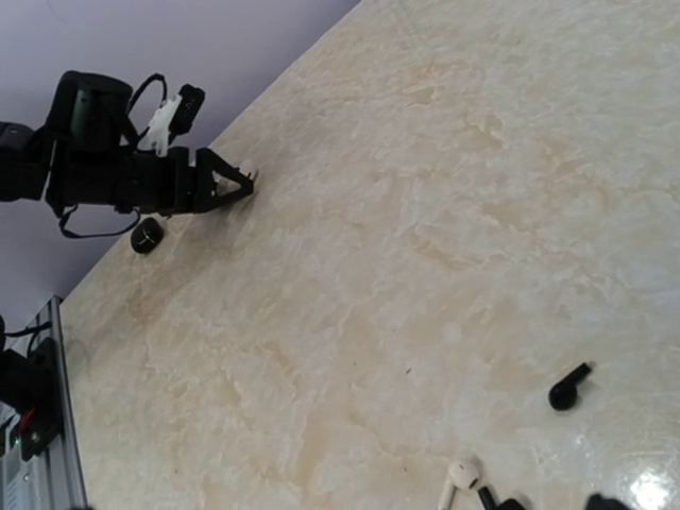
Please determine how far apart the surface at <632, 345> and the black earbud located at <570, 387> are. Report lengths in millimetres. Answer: 43 millimetres
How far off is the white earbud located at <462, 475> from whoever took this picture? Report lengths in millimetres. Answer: 279 millimetres
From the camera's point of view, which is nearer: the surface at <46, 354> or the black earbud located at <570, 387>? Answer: The black earbud located at <570, 387>
